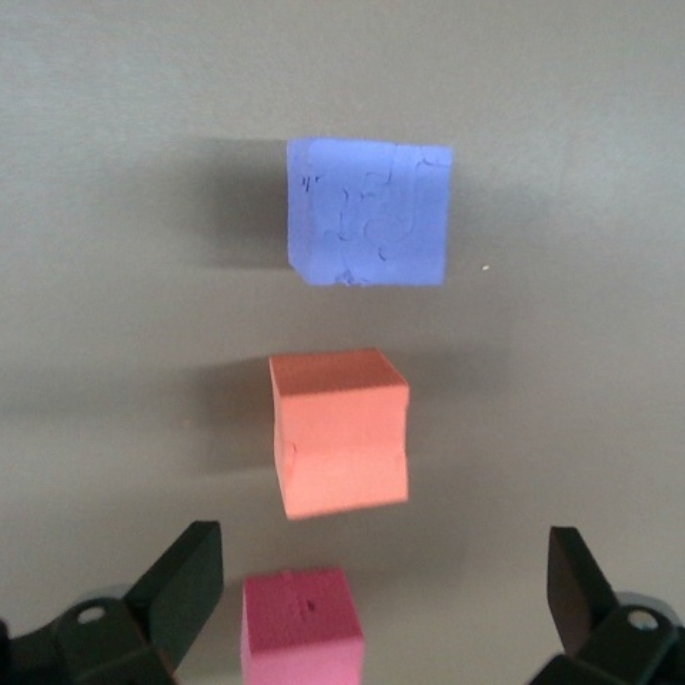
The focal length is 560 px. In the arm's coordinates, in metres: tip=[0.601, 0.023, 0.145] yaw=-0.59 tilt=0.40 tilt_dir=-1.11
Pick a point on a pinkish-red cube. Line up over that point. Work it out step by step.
Pinkish-red cube: at (301, 628)
Spot straight below the gripper: (324, 429)
Error right in the picture ≈ -0.017 m
Error up in the picture ≈ -0.122 m
Picture right, in the arm's axes = (cos(yaw), sin(yaw)) = (cos(-0.59), sin(-0.59)) = (0.831, -0.556)
Picture up, in the arm's axes = (-sin(yaw), cos(yaw)) = (0.556, 0.831)
Move = error right * picture right + error up * picture up = -0.017 * (0.831, -0.556) + (-0.122) * (0.556, 0.831) = (-0.082, -0.092) m
New position = tip + move = (0.601, 0.023) + (-0.082, -0.092) = (0.519, -0.069) m
Distance to move = sqrt((-0.082)^2 + (-0.092)^2) = 0.123 m
Lined up before the move (within 0.02 m)? 0.123 >= 0.02, so no
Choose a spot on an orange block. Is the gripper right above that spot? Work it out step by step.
Orange block: at (337, 453)
Spot straight below the gripper: (324, 429)
Error right in the picture ≈ 0.006 m
Error up in the picture ≈ -0.013 m
Picture right, in the arm's axes = (cos(yaw), sin(yaw)) = (cos(-0.59), sin(-0.59)) = (0.831, -0.556)
Picture up, in the arm's axes = (-sin(yaw), cos(yaw)) = (0.556, 0.831)
Move = error right * picture right + error up * picture up = 0.006 * (0.831, -0.556) + (-0.013) * (0.556, 0.831) = (-0.002, -0.014) m
New position = tip + move = (0.601, 0.023) + (-0.002, -0.014) = (0.599, 0.009) m
Distance to move = sqrt((-0.002)^2 + (-0.014)^2) = 0.014 m
Lined up (within 0.02 m)? 0.014 < 0.02, so yes
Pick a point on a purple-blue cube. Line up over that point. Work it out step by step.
Purple-blue cube: at (371, 210)
Spot straight below the gripper: (324, 429)
Error right in the picture ≈ 0.026 m
Error up in the picture ≈ 0.097 m
Picture right, in the arm's axes = (cos(yaw), sin(yaw)) = (cos(-0.59), sin(-0.59)) = (0.831, -0.556)
Picture up, in the arm's axes = (-sin(yaw), cos(yaw)) = (0.556, 0.831)
Move = error right * picture right + error up * picture up = 0.026 * (0.831, -0.556) + 0.097 * (0.556, 0.831) = (0.076, 0.066) m
New position = tip + move = (0.601, 0.023) + (0.076, 0.066) = (0.677, 0.089) m
Distance to move = sqrt(0.076^2 + 0.066^2) = 0.101 m
Lined up before the move (within 0.02 m)? 0.101 >= 0.02, so no
